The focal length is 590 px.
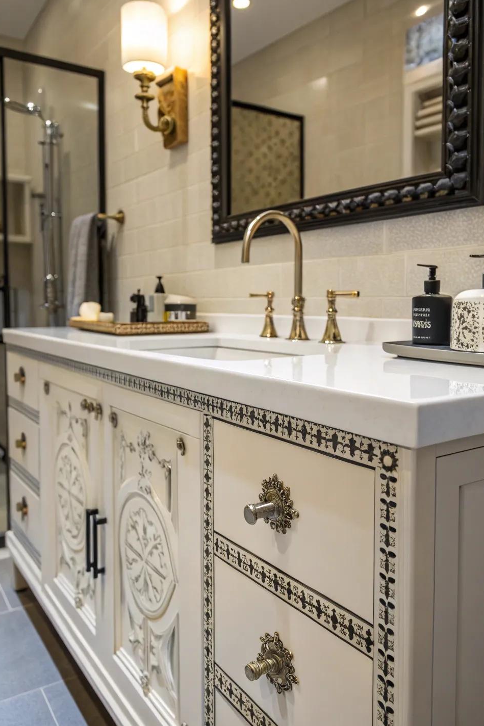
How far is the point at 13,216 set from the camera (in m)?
2.37

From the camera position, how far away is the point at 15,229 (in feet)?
7.80

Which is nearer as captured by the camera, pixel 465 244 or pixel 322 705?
pixel 322 705

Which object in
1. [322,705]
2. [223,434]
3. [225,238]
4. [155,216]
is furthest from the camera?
[155,216]

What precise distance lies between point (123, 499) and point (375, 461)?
692 mm

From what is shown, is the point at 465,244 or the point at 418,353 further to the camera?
the point at 465,244

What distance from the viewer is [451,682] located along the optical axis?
1.86 ft

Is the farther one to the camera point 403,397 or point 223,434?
point 223,434

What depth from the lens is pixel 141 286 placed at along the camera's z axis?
7.47ft

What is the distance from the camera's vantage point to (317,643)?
2.11 feet

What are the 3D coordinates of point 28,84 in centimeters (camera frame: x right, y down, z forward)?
(-86, -112, 241)

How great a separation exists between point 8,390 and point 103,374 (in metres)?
0.88

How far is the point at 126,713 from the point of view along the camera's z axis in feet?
3.72

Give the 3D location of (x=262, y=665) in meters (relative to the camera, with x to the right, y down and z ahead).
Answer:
(0.02, 0.36, 0.69)

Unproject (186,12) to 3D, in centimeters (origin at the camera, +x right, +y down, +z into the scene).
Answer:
(-18, -112, 192)

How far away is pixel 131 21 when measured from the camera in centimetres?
192

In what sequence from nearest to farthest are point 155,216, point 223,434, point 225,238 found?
point 223,434 < point 225,238 < point 155,216

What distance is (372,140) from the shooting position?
4.08 ft

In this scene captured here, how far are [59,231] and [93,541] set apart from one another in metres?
1.63

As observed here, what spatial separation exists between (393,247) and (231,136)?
0.72 metres

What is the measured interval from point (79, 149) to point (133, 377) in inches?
71.4

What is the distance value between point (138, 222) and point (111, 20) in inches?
34.9

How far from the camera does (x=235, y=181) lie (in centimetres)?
171
